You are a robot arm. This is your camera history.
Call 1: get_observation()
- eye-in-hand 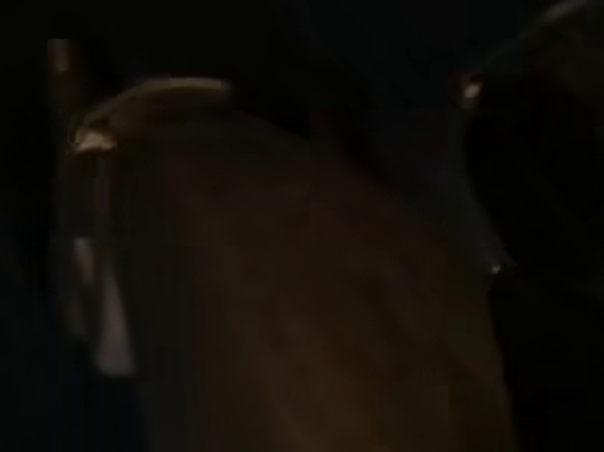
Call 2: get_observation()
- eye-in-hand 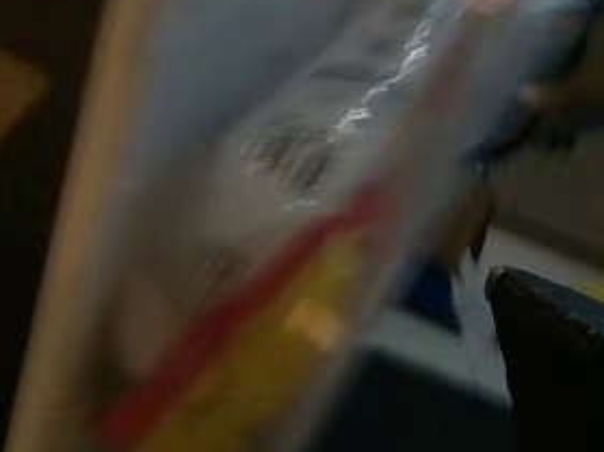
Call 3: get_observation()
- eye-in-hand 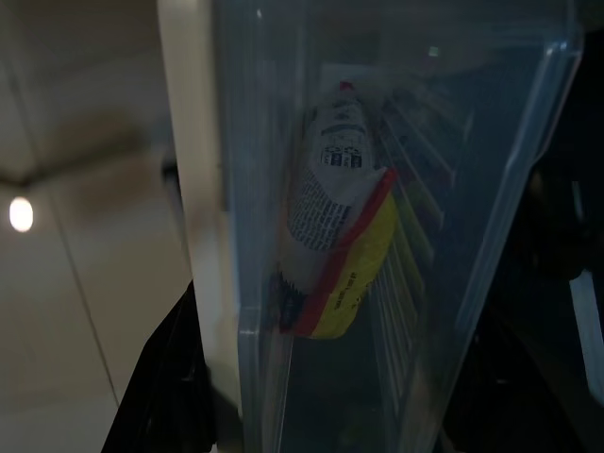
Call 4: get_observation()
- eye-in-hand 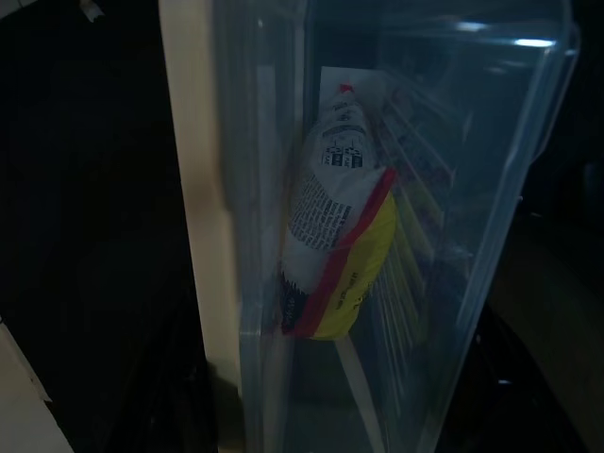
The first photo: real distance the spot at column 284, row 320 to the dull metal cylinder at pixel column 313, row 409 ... 2.0 cm.
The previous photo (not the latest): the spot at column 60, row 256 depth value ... 64.6 cm.
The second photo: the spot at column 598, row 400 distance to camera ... 9.0 cm.
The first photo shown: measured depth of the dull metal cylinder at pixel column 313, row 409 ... 13.9 cm.
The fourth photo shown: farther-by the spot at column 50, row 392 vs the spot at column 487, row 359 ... 60.8 cm.
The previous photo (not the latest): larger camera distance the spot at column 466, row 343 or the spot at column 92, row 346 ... The spot at column 92, row 346.
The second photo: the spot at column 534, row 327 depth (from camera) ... 10.5 cm.
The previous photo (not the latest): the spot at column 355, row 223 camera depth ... 9.3 cm.
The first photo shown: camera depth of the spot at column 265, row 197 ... 20.3 cm.
